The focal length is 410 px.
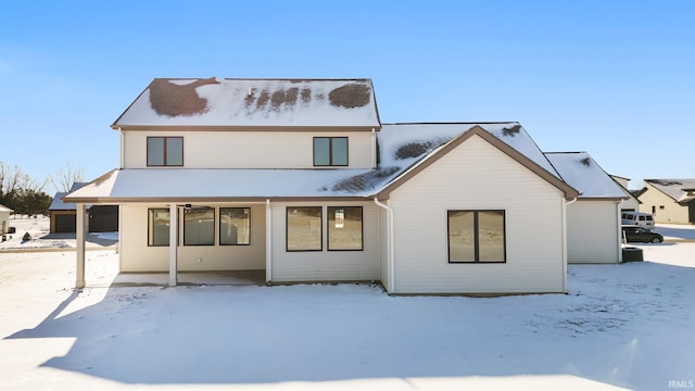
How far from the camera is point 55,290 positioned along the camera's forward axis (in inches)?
507

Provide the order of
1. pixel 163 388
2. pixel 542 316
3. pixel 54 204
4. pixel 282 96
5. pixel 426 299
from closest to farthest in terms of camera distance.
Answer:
pixel 163 388 → pixel 542 316 → pixel 426 299 → pixel 282 96 → pixel 54 204

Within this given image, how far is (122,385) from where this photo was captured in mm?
6113

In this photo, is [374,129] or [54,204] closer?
[374,129]

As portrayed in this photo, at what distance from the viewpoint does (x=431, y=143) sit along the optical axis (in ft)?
56.7

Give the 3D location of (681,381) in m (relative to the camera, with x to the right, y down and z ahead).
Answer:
(5.02, 2.80, 6.12)

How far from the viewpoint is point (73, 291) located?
41.6 ft

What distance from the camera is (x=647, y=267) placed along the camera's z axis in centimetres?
1705

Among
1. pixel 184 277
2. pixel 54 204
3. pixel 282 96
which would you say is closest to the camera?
pixel 184 277

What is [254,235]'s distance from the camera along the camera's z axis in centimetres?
1597

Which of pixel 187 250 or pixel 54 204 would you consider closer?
pixel 187 250

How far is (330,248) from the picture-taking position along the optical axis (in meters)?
14.0

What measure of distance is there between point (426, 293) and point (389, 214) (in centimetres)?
254

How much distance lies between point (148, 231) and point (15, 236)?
31.6m

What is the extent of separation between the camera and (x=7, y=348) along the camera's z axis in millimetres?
7734

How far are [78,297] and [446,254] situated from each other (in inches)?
429

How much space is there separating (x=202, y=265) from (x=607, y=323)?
13.2 m

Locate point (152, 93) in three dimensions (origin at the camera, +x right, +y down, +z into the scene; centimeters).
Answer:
(-822, -428, 1717)

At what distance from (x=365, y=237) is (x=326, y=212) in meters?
1.60

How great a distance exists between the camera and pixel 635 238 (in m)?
27.9

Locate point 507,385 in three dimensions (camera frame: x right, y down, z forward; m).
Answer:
(2.41, 2.85, 6.12)

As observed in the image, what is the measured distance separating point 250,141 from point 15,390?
35.9 ft

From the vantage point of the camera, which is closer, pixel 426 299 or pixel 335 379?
pixel 335 379
